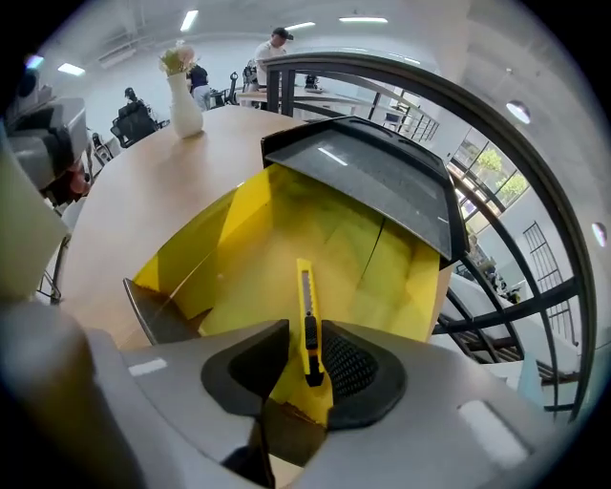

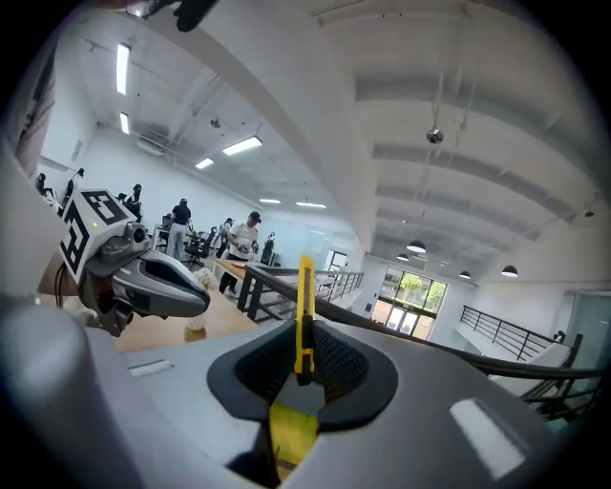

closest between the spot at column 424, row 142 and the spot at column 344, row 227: The spot at column 424, row 142
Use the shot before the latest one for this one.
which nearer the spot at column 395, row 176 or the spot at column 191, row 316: The spot at column 191, row 316
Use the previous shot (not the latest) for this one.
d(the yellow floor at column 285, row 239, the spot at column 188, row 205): 16.1cm
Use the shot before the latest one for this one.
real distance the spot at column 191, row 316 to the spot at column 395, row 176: 26.1cm
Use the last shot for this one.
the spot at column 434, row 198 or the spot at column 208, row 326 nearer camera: The spot at column 208, row 326
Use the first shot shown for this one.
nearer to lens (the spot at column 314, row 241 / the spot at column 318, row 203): The spot at column 314, row 241
